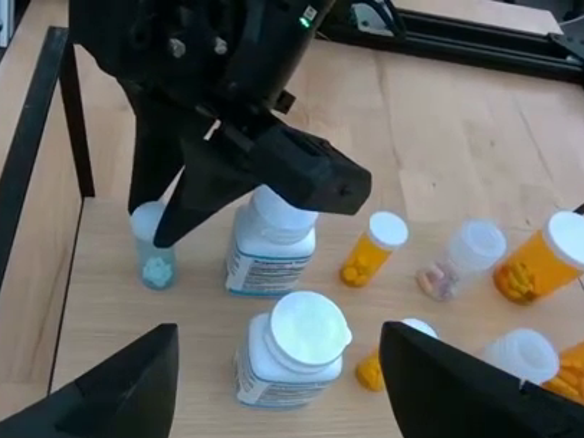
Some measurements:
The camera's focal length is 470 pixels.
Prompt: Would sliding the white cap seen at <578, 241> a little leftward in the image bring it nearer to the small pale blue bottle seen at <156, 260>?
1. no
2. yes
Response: 2

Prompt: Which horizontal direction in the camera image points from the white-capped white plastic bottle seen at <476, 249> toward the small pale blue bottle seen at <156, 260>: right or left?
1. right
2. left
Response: 2

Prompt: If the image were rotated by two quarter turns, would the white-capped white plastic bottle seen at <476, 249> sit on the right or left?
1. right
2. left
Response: 2

